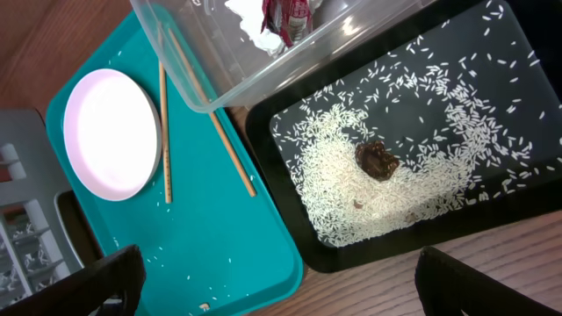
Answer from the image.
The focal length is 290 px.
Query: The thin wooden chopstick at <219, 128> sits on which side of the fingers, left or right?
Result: Left
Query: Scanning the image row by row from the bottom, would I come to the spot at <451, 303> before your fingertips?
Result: Yes
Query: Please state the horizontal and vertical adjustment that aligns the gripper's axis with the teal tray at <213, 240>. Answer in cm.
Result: 8.7 centimeters left, 18.6 centimeters down
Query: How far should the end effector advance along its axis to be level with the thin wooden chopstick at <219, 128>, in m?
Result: 0.262 meters
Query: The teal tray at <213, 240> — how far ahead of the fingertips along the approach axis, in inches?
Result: 8.8 inches
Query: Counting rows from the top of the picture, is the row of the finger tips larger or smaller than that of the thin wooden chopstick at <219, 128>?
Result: Larger
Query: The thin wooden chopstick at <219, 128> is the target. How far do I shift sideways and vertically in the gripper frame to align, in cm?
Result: 7.4 centimeters left, 4.3 centimeters down
